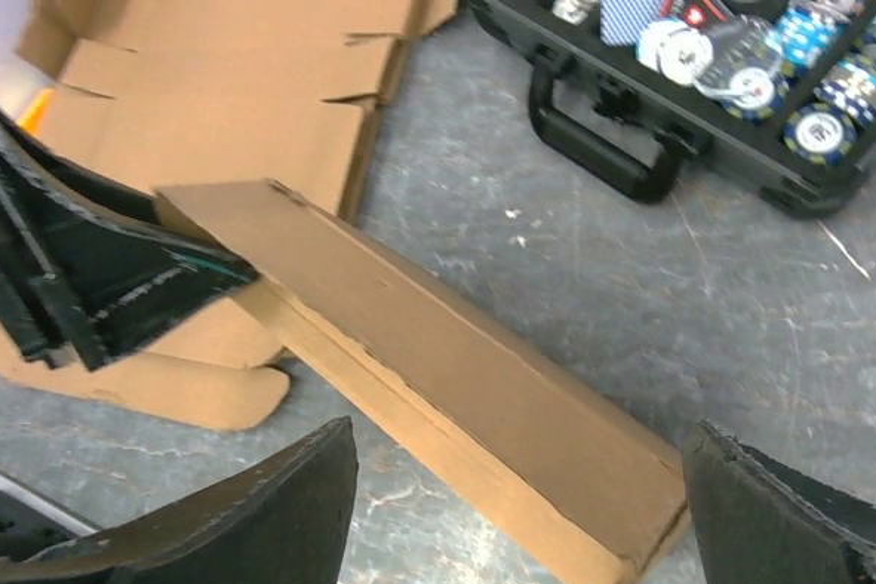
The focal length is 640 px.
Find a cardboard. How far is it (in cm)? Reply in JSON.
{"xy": [566, 473], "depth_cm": 24.8}
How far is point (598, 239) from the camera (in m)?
0.473
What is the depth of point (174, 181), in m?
0.581
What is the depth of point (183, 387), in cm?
52.9
